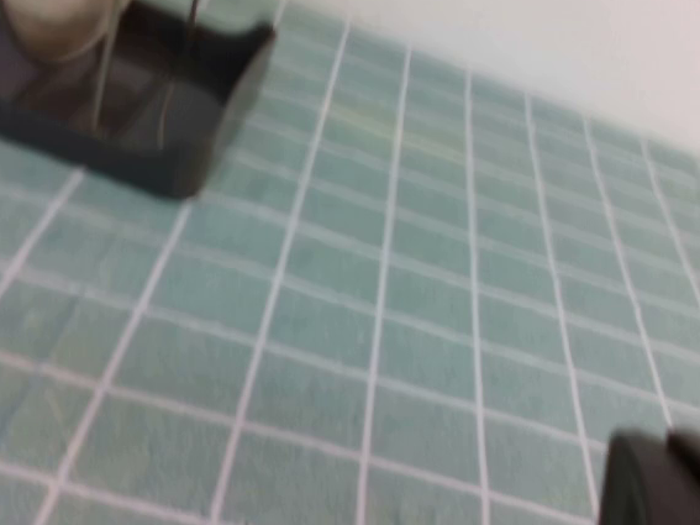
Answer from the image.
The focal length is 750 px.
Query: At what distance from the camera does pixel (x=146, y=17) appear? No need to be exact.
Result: 0.43 metres
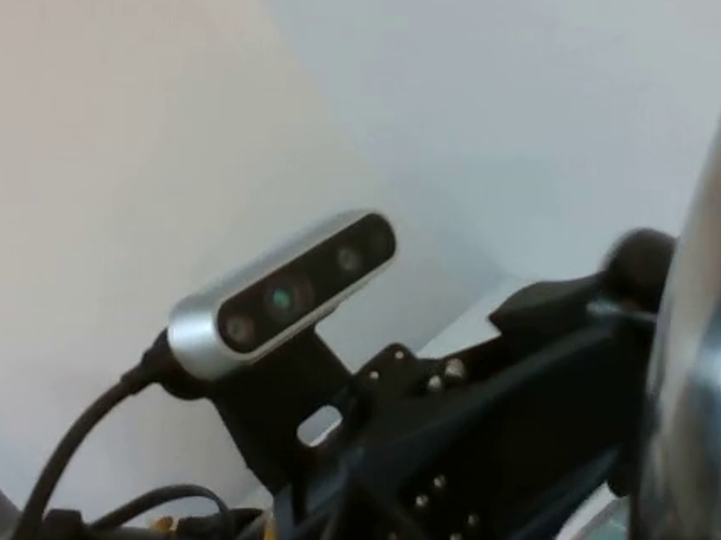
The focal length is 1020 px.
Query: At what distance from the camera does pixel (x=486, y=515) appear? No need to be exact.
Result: 0.22 metres
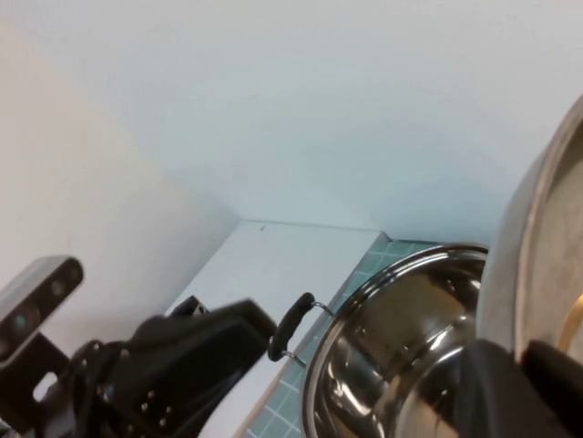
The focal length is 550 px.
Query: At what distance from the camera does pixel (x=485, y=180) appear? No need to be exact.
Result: 0.58 metres
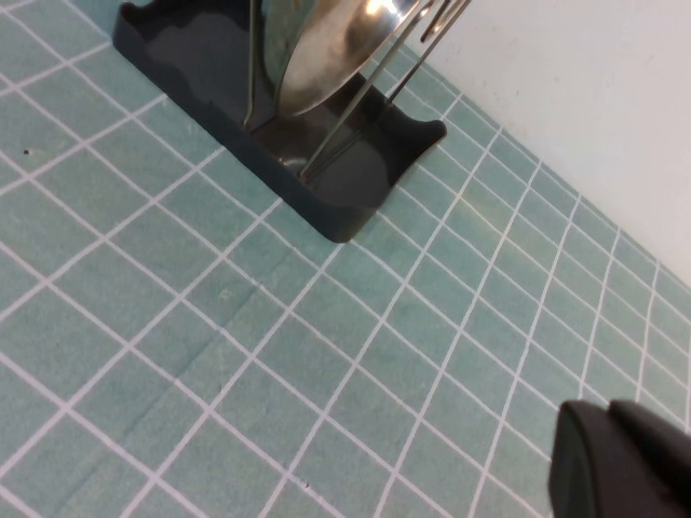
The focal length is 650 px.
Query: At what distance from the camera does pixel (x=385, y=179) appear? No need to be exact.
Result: 0.47 metres
